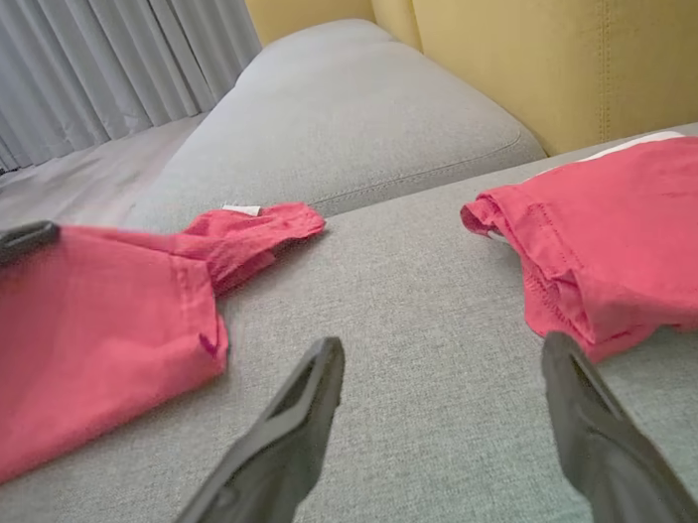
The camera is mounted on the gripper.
**Question:** Camera distance of the spot at x=486, y=79 (cm)?
**Answer:** 81.6 cm

**Question:** Work out how far the spot at x=408, y=234 is from the camera's viewpoint. Use cm.
**Answer:** 32.3 cm

**Question:** i need the depth for the spot at x=196, y=194
Use cm.
**Answer:** 64.0 cm

**Question:** Where along the depth axis is the spot at x=541, y=190, counting from the camera (cm)?
**Answer:** 23.2 cm

**Question:** How far away does the spot at x=35, y=196 sit from the point where this was shot (cm)?
**Answer:** 275.1 cm

**Question:** From where this photo was taken, how far away is the spot at x=497, y=48 (cm)?
**Answer:** 71.7 cm

